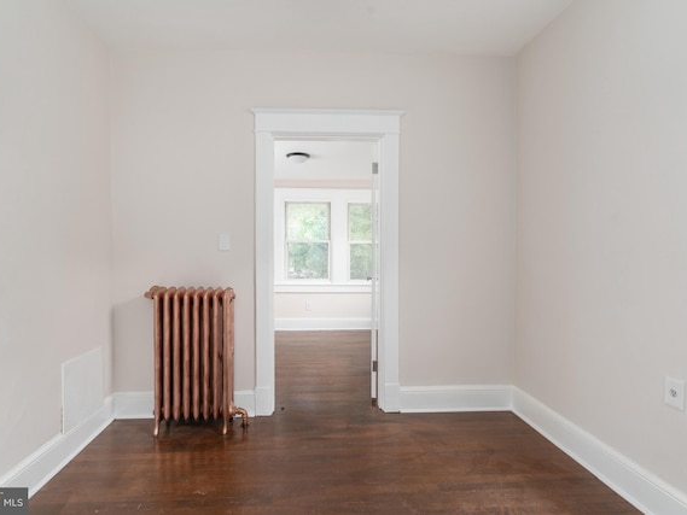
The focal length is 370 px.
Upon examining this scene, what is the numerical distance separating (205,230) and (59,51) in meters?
1.26

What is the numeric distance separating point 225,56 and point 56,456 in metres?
2.65

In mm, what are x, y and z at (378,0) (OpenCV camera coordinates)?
(193, -1436, 2059)

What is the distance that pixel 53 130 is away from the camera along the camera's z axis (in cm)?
190

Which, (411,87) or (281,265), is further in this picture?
(281,265)

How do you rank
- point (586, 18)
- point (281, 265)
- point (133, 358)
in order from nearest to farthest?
point (586, 18) < point (133, 358) < point (281, 265)

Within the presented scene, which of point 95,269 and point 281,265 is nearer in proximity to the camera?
point 95,269

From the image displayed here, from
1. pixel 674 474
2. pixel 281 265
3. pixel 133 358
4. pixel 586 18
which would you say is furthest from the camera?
pixel 281 265

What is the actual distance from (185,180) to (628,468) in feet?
9.86

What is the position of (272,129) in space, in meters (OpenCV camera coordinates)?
(-0.50, -0.90, 2.56)

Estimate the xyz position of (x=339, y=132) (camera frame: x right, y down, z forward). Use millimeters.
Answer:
(-29, -892, 2610)

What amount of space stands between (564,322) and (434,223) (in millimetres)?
1024

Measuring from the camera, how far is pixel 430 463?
2038 mm

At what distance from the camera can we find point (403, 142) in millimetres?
2666

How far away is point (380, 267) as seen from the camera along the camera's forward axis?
2711 millimetres

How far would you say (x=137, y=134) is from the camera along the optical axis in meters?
2.50

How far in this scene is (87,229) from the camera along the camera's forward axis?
2.21 meters

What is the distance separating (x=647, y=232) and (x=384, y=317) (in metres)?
1.55

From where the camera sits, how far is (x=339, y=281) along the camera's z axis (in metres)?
6.01

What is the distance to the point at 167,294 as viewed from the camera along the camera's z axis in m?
2.25

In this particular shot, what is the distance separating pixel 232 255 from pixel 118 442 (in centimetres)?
135

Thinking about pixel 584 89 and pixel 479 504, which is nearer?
pixel 479 504

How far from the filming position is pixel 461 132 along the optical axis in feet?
8.83
